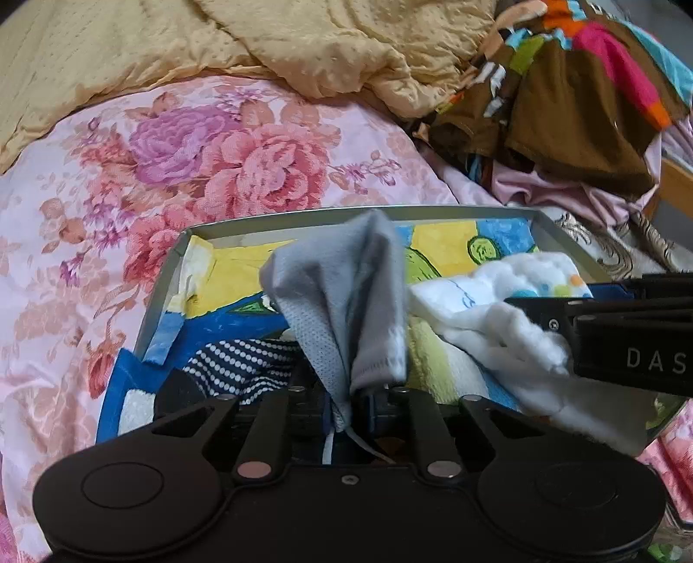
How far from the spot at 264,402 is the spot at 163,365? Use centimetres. 10.9 cm.
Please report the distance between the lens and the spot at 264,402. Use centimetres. 9.1 cm.
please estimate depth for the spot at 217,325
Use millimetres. 213 mm.
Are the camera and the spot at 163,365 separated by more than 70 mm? Yes.
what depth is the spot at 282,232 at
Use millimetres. 276 mm.
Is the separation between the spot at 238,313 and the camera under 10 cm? No.
